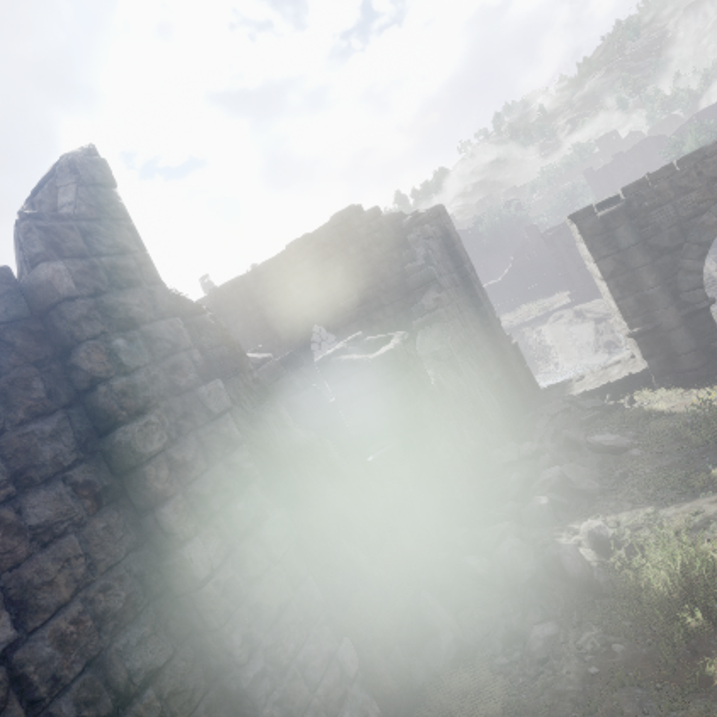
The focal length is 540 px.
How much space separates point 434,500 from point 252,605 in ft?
16.4

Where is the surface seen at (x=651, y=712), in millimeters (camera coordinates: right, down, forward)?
(2580, 3133, 5143)

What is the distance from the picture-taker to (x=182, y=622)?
4357 mm

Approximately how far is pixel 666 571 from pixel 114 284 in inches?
257

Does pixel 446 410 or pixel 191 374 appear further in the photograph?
pixel 446 410

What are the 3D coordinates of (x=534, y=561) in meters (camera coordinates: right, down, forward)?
(2.27, 2.64, 7.40)

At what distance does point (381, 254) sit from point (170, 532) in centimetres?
1592

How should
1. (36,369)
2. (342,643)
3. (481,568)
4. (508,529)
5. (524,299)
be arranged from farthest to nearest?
(524,299) > (508,529) > (481,568) > (342,643) > (36,369)

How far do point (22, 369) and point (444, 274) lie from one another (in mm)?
13914

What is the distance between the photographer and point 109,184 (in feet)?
17.1

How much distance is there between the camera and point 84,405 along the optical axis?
14.1ft

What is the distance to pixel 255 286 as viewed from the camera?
21.2 meters

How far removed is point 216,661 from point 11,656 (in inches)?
63.2

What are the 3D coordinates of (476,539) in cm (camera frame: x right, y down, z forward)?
(177, 274, 855)

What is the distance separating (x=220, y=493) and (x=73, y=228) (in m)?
2.67

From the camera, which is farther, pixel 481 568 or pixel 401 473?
pixel 401 473

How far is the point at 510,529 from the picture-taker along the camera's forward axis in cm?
827

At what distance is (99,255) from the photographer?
4.70 m

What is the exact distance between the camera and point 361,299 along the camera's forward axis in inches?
780

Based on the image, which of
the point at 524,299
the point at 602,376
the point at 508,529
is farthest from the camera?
the point at 524,299

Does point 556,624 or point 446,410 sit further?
point 446,410

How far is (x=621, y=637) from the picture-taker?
6.21m

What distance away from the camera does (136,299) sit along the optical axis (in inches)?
192
